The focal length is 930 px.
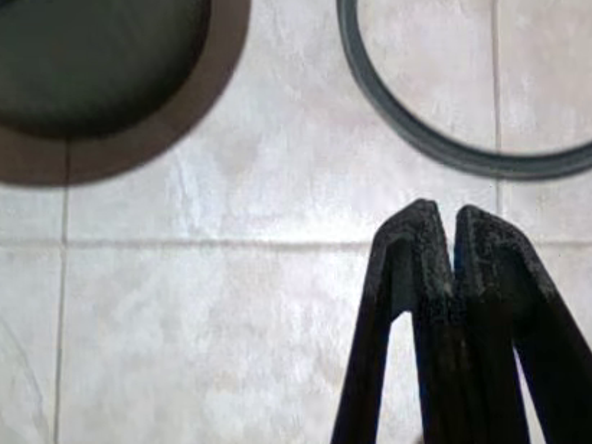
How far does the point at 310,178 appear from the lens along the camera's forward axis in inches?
25.92

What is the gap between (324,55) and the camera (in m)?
0.673

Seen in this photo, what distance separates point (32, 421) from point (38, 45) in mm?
287

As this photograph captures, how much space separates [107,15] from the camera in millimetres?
493

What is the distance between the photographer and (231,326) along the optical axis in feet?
2.116

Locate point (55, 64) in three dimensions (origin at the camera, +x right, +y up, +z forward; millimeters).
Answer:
(-125, 82, 504)

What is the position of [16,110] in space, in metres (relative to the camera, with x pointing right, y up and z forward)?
(-0.169, 0.067, 0.585)

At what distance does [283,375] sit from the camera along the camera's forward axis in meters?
0.636

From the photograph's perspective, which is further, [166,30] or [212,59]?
[212,59]

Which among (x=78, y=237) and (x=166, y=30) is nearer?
(x=166, y=30)

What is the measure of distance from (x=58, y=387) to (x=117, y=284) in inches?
3.16

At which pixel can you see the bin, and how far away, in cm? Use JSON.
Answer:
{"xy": [87, 23], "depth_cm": 48.1}

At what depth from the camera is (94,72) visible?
21.56 inches

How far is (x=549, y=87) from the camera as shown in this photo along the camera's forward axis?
0.650m

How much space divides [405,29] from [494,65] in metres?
0.069

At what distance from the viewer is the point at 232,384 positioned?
638 millimetres

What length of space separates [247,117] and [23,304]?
0.203 meters
